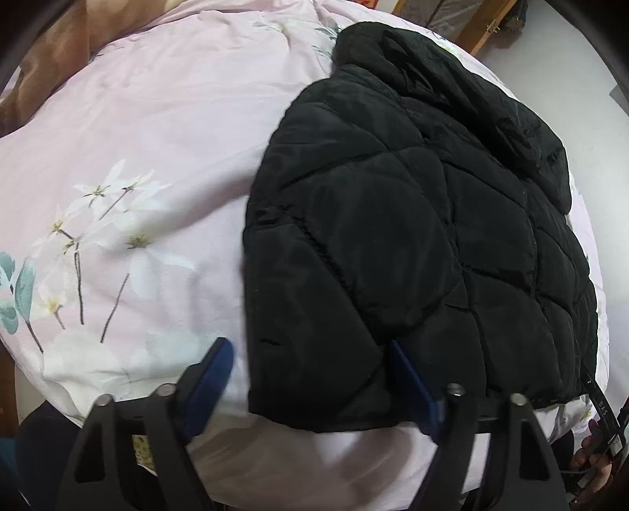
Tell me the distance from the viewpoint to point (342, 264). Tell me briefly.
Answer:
Point (342, 264) lies at roughly 10.8 centimeters from the camera.
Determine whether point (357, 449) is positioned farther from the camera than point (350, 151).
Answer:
no
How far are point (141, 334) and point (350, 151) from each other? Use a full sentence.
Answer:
Measured in 3D, the distance from point (141, 334) to point (350, 151) is 15.2 centimeters.
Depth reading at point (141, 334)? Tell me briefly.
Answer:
Judging by eye, point (141, 334) is 9.3 centimeters from the camera.
